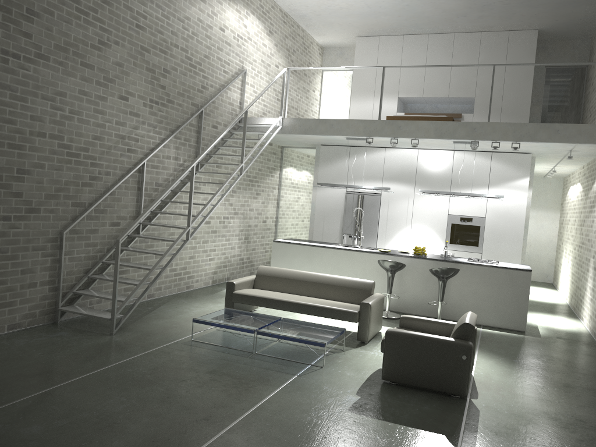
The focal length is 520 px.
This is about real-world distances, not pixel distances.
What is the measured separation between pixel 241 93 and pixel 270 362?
6.27 meters

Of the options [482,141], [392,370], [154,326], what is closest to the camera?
[392,370]

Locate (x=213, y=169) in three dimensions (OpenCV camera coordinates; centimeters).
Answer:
(-155, -100, 950)

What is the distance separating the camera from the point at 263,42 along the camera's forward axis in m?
10.9

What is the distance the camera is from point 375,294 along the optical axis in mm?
7154

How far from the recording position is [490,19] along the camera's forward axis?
441 inches

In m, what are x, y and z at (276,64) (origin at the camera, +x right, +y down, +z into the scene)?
(-0.48, -3.56, 11.56)

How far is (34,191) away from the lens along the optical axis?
5.92m

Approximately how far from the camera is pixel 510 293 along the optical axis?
8.06 metres

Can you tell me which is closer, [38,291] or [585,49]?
[38,291]

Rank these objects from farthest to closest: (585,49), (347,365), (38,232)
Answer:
(585,49)
(38,232)
(347,365)

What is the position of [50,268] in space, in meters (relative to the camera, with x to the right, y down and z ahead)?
(-2.99, 0.54, 6.25)

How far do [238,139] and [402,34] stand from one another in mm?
5690

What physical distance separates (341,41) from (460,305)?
26.8ft

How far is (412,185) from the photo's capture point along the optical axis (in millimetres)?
10485

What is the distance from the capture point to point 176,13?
8.03 meters

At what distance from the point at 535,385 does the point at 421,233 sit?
5.18 metres

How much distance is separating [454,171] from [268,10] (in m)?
5.15

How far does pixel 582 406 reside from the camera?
497 cm

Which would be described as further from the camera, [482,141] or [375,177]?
[375,177]

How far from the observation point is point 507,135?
8.43 metres

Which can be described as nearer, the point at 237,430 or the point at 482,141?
the point at 237,430

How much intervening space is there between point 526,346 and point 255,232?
6060 millimetres
